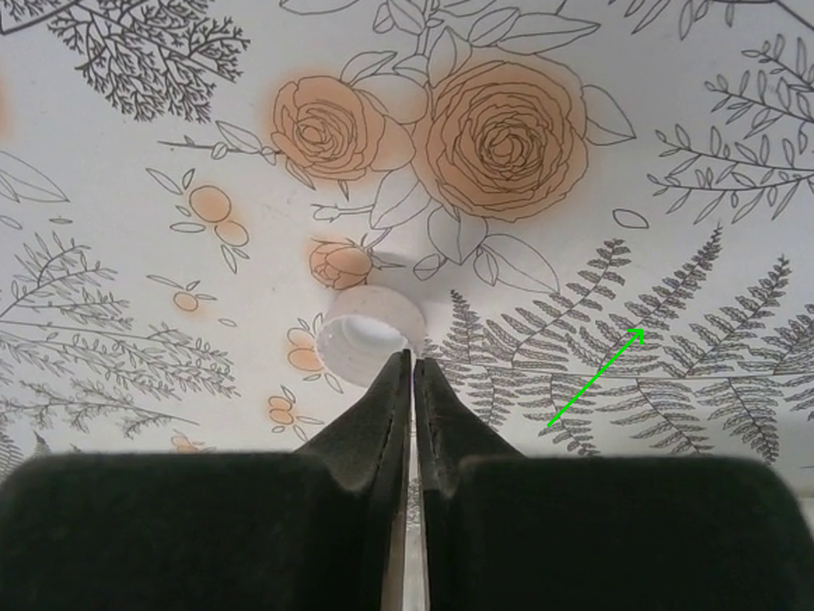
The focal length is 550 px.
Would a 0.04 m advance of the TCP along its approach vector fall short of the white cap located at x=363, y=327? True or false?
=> false
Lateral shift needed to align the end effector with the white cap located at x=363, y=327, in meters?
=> left by 0.015 m
